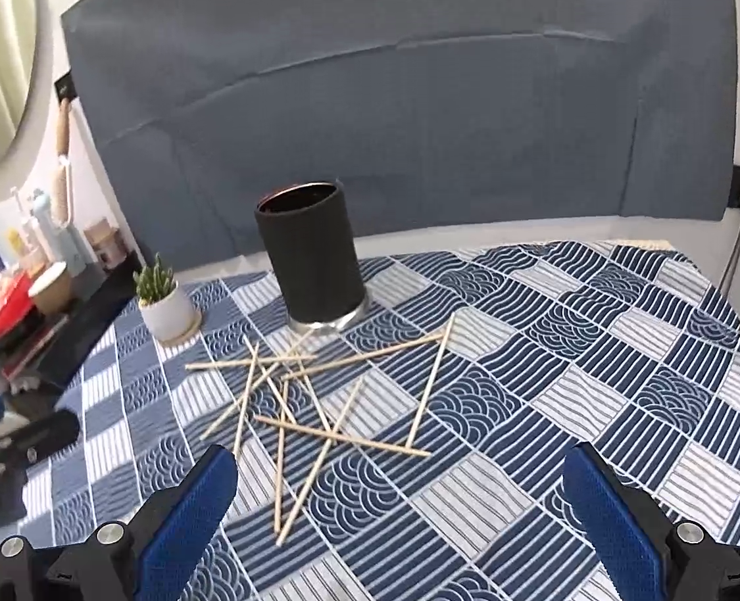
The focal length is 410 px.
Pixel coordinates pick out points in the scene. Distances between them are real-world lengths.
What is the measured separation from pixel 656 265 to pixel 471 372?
0.333 meters

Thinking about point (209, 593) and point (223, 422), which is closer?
point (209, 593)

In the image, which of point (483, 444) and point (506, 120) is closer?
point (483, 444)

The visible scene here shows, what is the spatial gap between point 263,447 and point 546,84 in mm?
602

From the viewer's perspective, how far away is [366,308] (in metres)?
0.523

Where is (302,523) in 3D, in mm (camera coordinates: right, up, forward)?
(-59, -182, 295)

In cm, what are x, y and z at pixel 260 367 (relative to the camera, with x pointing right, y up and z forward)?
(-12.9, -7.8, 46.1)

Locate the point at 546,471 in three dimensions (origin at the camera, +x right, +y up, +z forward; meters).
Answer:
(0.146, -0.139, 0.290)

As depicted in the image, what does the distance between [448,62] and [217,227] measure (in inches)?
18.94

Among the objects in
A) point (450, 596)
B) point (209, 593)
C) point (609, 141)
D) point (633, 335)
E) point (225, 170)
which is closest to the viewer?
point (450, 596)

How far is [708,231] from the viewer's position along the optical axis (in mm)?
568

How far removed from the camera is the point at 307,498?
0.316 m

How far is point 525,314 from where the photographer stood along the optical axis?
45.7cm

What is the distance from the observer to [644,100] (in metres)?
0.471

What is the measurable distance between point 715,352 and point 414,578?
40.3 centimetres

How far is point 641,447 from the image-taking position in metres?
0.278

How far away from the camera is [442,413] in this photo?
1.199ft

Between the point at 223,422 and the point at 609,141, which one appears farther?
the point at 609,141

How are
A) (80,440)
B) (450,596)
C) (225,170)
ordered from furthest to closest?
(225,170) > (80,440) > (450,596)

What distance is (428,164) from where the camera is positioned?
1.962 ft

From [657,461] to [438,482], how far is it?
0.644ft

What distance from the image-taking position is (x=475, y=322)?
17.94 inches

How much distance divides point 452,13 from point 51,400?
856 mm
